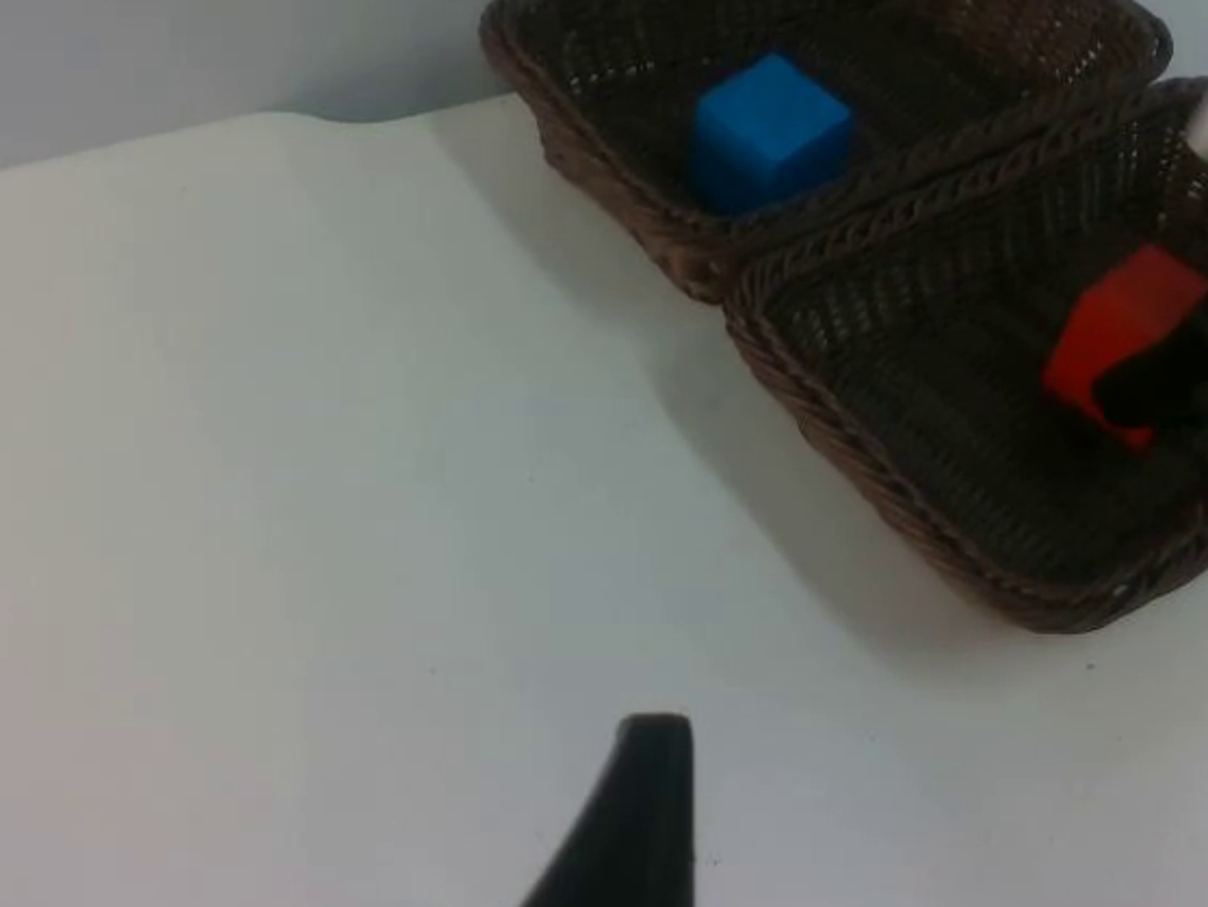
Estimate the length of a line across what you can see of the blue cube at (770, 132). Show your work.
Actual size: about 7.0 cm
Opposite edges: (694, 171), (837, 99)
Apparent size = sqrt((837 - 694)^2 + (171 - 99)^2) = 160 px
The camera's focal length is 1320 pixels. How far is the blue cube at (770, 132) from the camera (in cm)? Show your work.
Distance from the camera = focal length * actual size / apparent size = 1320 * 7.0 / 160 = 57.8 cm
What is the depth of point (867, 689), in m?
0.48
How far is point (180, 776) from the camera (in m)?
0.45
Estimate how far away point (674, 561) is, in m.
0.51
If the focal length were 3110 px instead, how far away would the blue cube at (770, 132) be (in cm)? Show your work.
Distance from the camera = focal length * actual size / apparent size = 3110 * 7.0 / 160 = 136.1 cm
